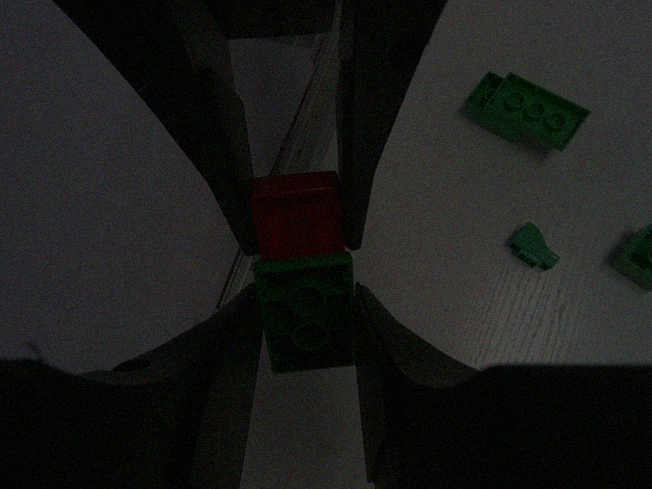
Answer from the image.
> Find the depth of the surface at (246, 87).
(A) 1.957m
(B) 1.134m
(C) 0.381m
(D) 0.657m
C
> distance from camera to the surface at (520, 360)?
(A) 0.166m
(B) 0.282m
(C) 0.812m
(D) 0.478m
B
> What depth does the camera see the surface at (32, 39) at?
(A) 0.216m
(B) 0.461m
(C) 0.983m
B
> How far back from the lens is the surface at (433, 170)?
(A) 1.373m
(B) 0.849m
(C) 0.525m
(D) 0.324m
D
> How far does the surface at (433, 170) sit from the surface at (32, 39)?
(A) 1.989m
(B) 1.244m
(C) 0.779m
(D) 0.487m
D
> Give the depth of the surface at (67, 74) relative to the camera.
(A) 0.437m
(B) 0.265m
A
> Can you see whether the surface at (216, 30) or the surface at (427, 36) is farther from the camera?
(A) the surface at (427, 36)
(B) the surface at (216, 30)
B
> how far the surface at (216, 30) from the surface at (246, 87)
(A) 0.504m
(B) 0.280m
B
